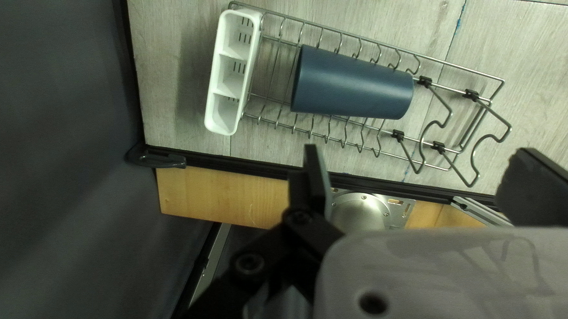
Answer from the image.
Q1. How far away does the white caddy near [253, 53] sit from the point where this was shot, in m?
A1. 0.396 m

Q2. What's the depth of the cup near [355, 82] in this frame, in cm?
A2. 39.8 cm

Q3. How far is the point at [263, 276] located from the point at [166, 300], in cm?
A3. 63.9 cm

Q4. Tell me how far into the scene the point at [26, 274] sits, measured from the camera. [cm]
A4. 35.7 cm

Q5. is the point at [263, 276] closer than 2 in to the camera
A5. nope

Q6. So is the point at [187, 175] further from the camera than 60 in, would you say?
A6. nope

